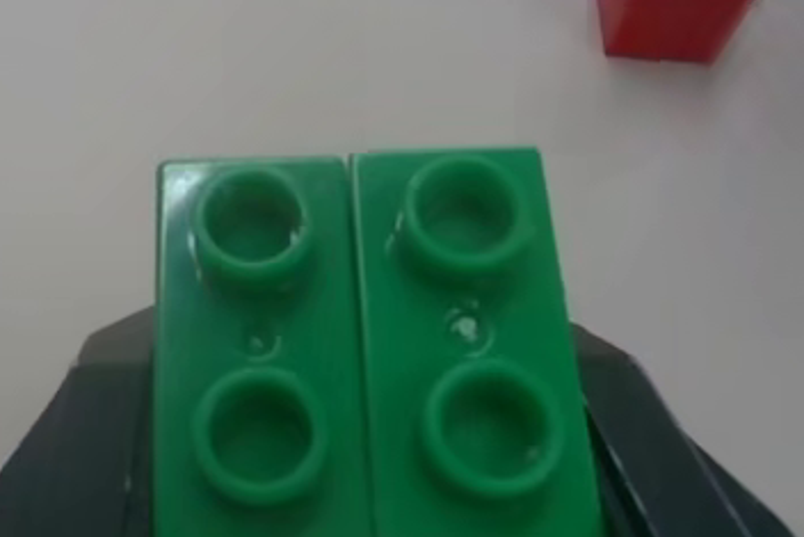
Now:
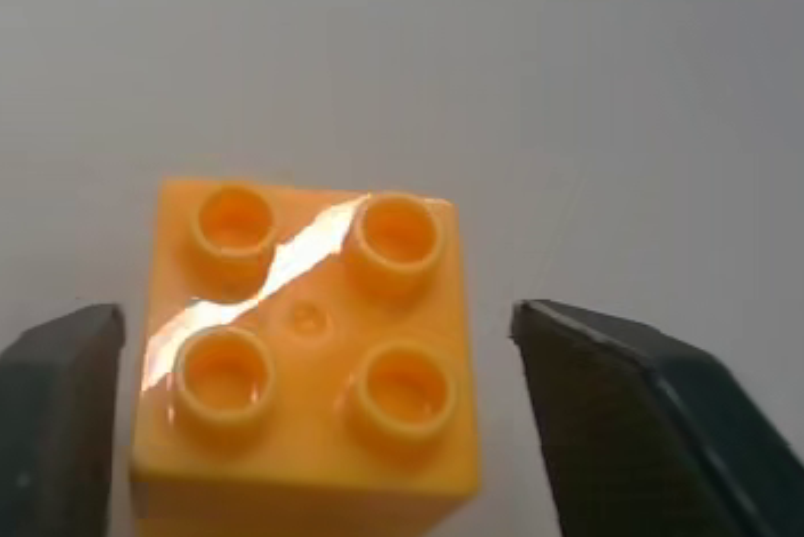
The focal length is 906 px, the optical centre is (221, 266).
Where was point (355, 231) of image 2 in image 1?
moved
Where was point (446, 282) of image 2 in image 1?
moved
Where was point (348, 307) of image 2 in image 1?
moved
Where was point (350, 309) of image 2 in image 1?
moved
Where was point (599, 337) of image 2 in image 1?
on the gripper
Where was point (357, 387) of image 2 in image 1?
moved
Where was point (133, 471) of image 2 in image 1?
moved
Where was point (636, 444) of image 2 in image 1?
on the gripper
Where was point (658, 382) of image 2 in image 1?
on the gripper
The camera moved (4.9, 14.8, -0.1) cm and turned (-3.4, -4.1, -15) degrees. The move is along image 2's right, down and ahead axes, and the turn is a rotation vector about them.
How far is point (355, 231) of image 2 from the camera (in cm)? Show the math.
In image 1: it moved, so can't triangulate
Estimated depth ~ 9.1 cm
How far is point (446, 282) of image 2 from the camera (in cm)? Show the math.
In image 1: it moved, so can't triangulate
Estimated depth ~ 8.9 cm
